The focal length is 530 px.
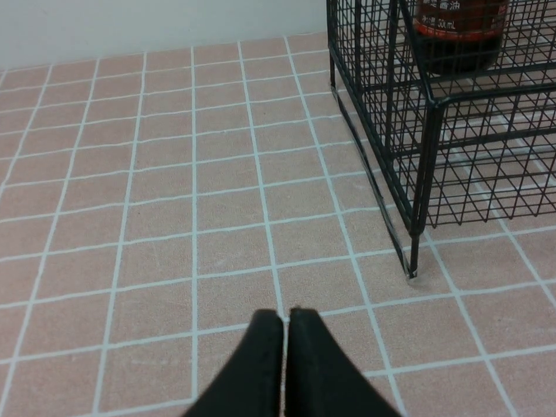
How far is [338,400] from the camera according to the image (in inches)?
3.07

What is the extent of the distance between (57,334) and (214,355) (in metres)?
0.096

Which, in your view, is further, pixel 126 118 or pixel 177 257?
pixel 126 118

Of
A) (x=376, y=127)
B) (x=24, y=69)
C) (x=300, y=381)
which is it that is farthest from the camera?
(x=24, y=69)

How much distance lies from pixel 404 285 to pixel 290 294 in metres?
0.069

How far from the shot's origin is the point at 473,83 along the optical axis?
0.484m

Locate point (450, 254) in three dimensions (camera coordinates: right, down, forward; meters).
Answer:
(0.109, 0.029, 0.337)

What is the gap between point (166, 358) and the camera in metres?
0.294

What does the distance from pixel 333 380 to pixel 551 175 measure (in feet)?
1.174

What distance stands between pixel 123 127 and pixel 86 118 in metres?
0.043

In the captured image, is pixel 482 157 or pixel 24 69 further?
pixel 24 69

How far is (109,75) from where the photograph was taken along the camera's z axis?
551mm

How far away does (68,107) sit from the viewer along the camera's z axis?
1.668 ft

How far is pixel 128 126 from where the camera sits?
0.478 meters

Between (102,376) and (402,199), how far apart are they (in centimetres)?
19.8

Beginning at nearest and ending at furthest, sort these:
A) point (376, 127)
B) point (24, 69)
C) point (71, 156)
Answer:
point (376, 127) < point (71, 156) < point (24, 69)

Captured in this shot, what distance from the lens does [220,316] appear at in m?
0.313

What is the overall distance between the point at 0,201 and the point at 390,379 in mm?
315

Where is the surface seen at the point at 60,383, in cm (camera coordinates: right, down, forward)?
(-11.8, 9.5, 28.6)

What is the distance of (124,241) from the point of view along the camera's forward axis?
0.366 meters

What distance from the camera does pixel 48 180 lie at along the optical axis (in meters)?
0.423

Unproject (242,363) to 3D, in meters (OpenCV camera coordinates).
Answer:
(-0.006, 0.026, 0.089)

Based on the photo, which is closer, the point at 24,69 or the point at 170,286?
the point at 170,286
